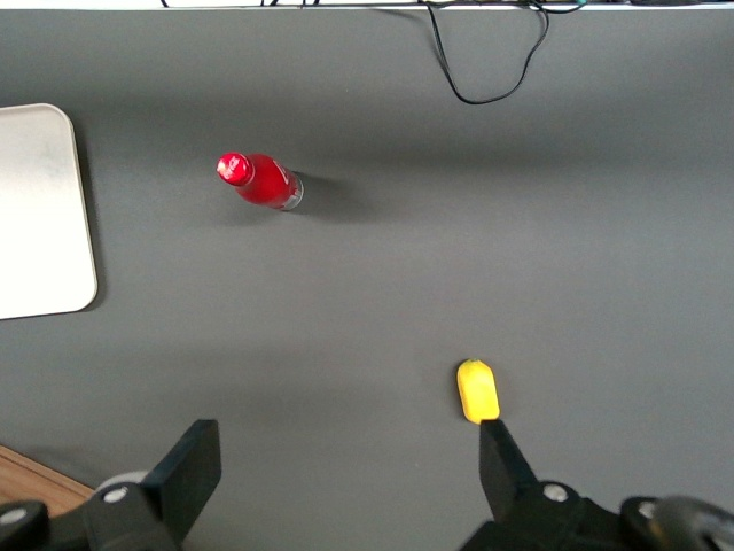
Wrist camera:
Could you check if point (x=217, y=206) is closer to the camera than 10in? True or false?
false
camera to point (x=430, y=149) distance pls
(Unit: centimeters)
approx. 58.9cm
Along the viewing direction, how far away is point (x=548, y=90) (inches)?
approx. 22.9in
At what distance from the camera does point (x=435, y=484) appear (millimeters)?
approx. 634mm
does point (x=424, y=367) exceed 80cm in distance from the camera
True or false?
false
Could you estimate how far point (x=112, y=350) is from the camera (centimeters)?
approx. 61.9cm
